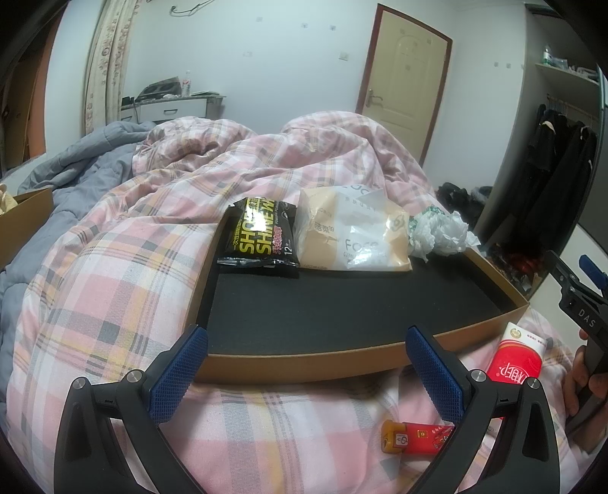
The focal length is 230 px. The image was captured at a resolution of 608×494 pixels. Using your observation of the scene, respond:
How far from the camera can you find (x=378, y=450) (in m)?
0.098

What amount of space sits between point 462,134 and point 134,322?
2.419m

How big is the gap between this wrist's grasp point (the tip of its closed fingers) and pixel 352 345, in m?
0.059

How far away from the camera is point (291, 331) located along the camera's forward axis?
172 millimetres

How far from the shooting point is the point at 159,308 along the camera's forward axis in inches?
5.17

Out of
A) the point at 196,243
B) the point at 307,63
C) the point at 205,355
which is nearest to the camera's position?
the point at 205,355

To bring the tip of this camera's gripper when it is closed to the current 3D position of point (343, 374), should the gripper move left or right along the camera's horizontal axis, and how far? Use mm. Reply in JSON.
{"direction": "right", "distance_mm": 22}

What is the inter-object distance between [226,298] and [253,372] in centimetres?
9.0

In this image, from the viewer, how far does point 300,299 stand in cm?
20.1

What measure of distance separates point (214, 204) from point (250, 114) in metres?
1.938

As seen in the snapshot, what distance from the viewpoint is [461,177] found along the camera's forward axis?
1.670 metres

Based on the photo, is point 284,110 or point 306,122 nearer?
point 306,122

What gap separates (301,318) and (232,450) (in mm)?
118

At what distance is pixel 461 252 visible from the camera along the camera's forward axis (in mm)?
276

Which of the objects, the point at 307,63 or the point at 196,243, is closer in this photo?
the point at 196,243

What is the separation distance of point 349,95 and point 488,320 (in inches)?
87.33

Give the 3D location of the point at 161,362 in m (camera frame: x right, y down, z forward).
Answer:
(-0.055, 0.040, 0.068)

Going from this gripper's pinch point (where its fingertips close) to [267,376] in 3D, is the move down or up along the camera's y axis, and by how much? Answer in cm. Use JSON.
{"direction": "down", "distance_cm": 3.2}

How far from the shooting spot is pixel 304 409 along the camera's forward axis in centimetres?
11.7

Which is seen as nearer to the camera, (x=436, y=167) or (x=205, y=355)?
(x=205, y=355)

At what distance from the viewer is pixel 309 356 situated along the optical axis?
0.373ft

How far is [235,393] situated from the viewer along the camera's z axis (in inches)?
4.49

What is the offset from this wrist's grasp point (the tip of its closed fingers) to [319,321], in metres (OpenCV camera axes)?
(0.010, 0.018, 0.053)

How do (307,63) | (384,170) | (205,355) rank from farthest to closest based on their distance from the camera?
(307,63) > (384,170) > (205,355)

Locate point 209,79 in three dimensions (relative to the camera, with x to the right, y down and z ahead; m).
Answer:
(-0.863, -1.555, 1.474)

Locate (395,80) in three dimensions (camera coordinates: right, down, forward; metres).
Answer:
(0.829, -1.667, 1.631)

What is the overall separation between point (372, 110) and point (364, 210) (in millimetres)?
2128
